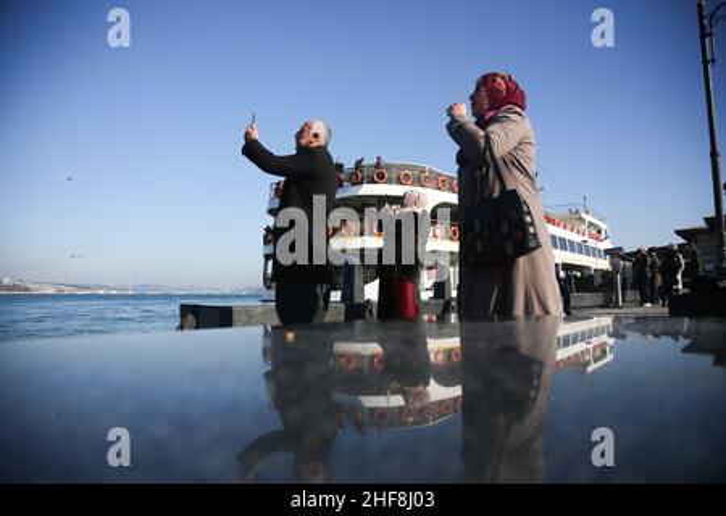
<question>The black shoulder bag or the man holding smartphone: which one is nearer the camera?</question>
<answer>black shoulder bag</answer>
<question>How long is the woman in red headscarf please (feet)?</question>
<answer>5.5</answer>
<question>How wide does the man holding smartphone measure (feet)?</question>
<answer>1.3</answer>
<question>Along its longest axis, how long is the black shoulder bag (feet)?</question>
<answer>2.7</answer>
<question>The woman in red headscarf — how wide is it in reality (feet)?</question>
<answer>1.8</answer>
